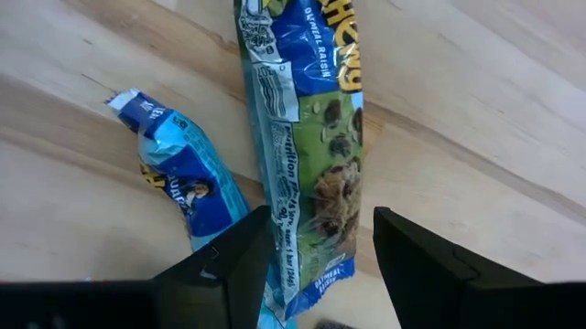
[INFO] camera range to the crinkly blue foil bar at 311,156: 9.1 cm
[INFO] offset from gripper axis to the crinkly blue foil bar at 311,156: left by 0.5 cm; up by 2.7 cm
